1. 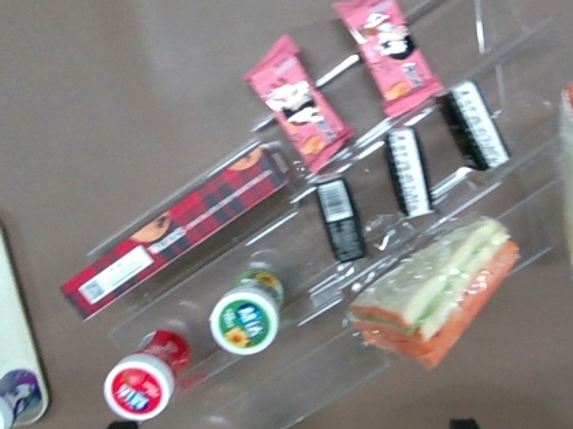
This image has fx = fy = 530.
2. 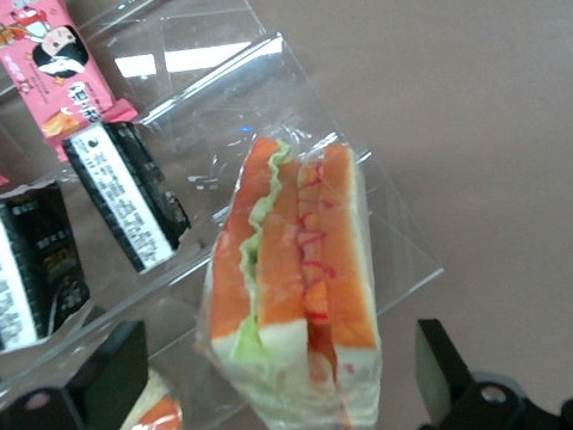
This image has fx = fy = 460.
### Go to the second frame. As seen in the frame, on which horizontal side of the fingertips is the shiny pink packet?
left

